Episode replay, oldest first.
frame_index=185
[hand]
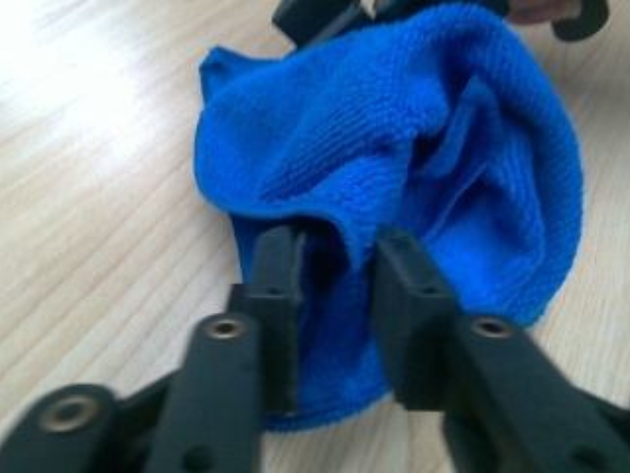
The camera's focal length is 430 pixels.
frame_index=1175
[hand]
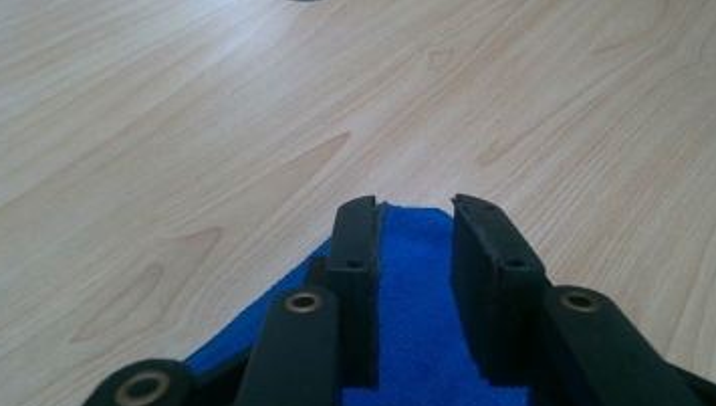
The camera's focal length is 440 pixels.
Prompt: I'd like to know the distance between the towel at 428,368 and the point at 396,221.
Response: 2in

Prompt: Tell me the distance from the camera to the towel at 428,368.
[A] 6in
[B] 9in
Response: A

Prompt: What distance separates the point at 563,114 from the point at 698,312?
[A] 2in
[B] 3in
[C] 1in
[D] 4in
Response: D

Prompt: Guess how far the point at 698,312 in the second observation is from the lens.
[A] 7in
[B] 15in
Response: A

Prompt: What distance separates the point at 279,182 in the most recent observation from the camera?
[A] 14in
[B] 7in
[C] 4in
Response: B

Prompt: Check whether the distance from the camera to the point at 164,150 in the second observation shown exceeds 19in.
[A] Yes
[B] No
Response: B

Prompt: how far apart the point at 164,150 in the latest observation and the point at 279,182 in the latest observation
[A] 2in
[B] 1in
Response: A

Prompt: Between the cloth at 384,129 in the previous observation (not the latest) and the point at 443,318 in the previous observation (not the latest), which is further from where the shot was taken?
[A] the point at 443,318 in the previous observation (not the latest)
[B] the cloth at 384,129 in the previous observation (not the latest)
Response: B

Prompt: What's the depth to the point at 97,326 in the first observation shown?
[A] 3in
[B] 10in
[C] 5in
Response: C

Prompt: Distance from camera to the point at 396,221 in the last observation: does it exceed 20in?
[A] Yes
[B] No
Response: B

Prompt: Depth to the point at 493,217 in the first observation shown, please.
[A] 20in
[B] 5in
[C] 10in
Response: B

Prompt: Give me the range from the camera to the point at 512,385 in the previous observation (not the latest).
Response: 2in

